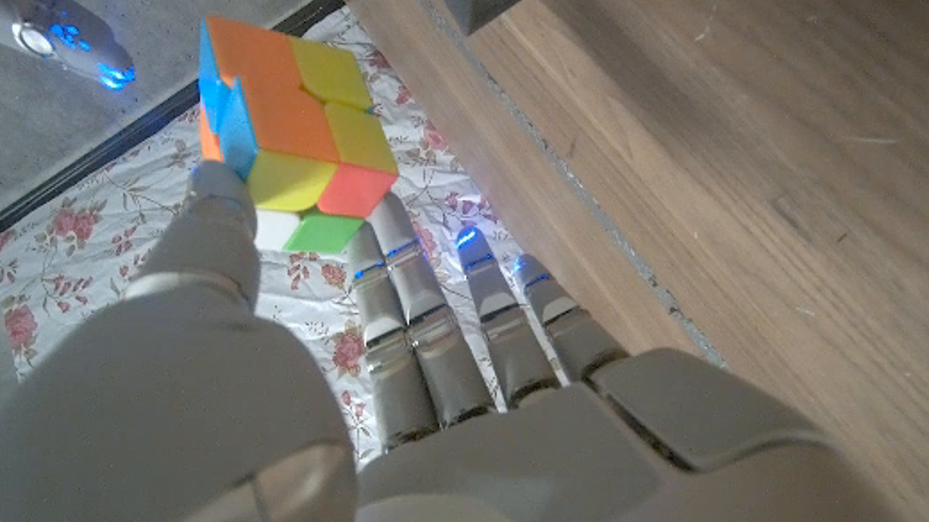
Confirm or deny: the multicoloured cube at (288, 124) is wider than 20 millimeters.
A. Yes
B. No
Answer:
A.
